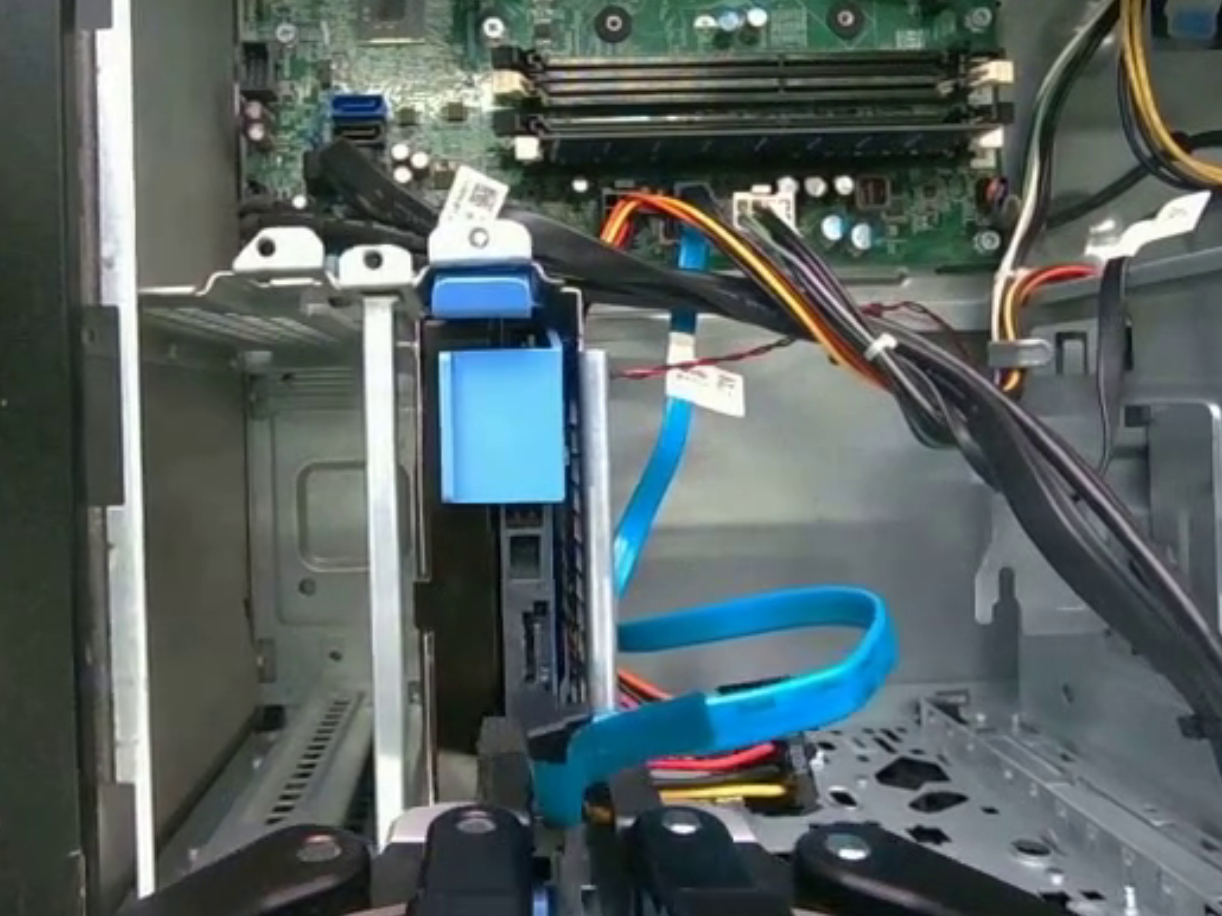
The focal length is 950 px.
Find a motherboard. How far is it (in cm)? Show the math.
Location: (582, 10)
Endpoints: (240, 43), (997, 43)
Size in the image = 997 - 240 = 757 px
Physical size ≈ 24.2 cm
Depth = focal length × physical size / size in the image = 950 × 24.2 / 757 = 30.4 cm
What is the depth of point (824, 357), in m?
0.320
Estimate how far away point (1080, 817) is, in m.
0.221
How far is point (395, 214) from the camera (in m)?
0.240
